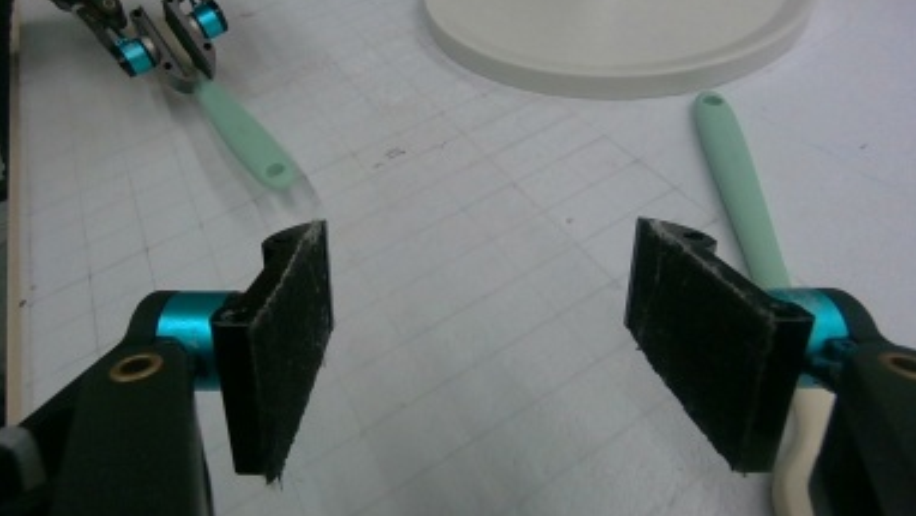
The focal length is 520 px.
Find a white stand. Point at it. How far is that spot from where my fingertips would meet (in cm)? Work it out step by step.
Where the fingertips would meet: pixel (468, 275), depth ≈ 11.2 cm
White stand: pixel (660, 27), depth ≈ 24.8 cm
Ahead = object depth - fingertip depth = 24.8 - 11.2 = 13.6 cm
Right of the fingertips ≈ 10.3 cm
Down from the fingertips ≈ -10.9 cm
Distance = √(ahead² + right² + down²) = √(13.6² + 10.3² + (-10.9)²) = 20.2 cm
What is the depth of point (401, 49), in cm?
28.7
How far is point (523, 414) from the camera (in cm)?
14.9
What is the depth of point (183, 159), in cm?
25.0
